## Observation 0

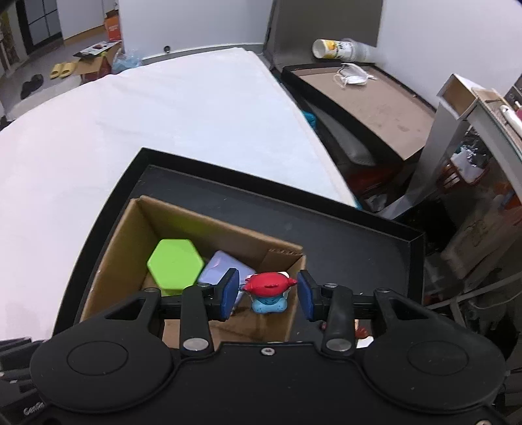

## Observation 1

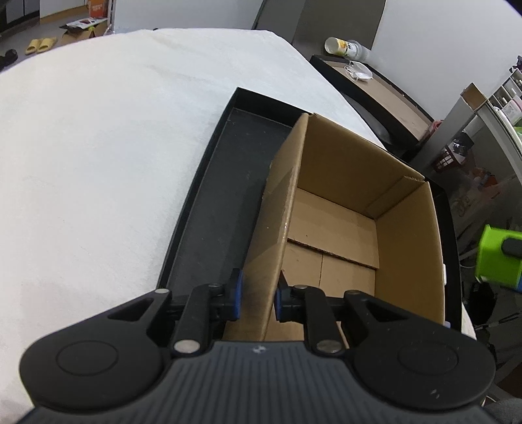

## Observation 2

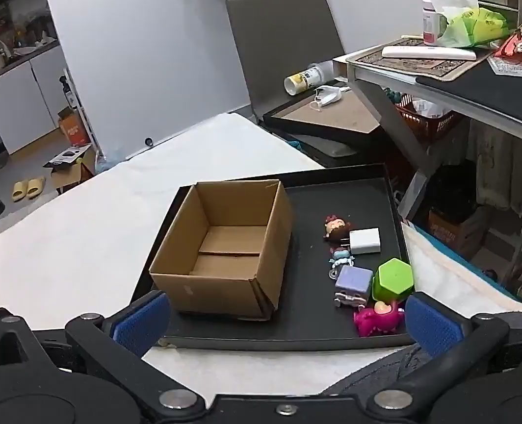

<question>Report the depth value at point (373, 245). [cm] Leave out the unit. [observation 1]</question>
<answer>25.9</answer>
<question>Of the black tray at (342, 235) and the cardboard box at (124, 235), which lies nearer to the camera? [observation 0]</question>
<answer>cardboard box</answer>
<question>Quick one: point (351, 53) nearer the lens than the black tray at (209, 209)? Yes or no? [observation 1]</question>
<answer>No</answer>
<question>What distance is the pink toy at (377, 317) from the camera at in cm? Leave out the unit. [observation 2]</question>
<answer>41.8</answer>
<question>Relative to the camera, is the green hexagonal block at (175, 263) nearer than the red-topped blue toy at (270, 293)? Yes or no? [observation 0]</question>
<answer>No</answer>
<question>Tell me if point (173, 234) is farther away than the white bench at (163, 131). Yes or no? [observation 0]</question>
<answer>No</answer>
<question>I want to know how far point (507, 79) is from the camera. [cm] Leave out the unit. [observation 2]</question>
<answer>42.7</answer>
